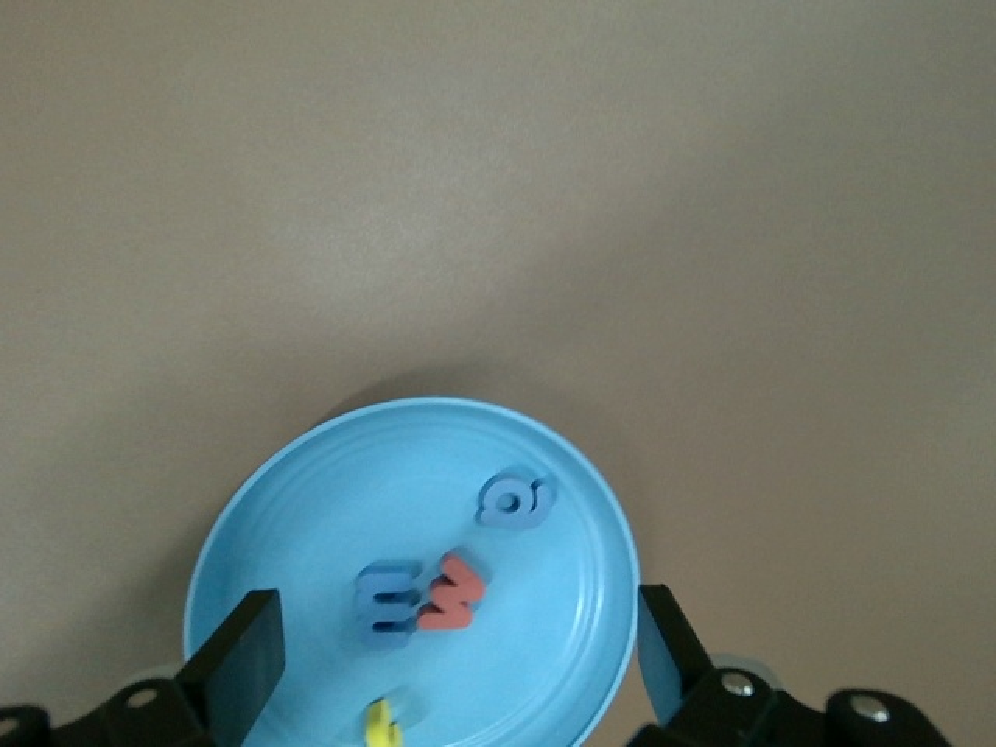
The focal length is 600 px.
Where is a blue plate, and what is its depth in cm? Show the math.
Position in the image: (378, 486)
Edges: (195, 572), (637, 572)
Span in pixels = 637 - 195 = 442 px
True span ~ 19.2 cm
Distance from the camera = focal length * true span / span in pixels = 600 * 19.2 / 442 = 26.1 cm
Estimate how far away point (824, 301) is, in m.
0.32
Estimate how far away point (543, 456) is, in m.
0.28
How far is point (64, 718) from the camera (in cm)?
25.7
